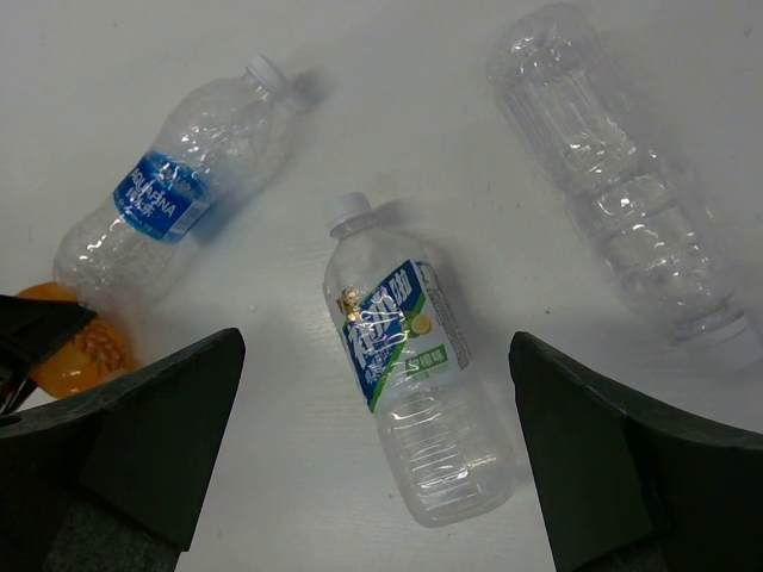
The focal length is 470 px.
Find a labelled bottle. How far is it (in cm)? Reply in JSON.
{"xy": [216, 148], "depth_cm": 31.6}
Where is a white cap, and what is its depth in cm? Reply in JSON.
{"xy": [260, 66], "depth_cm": 30.8}
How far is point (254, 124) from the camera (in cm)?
32.5
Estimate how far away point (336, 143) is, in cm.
33.1
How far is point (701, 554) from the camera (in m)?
0.06
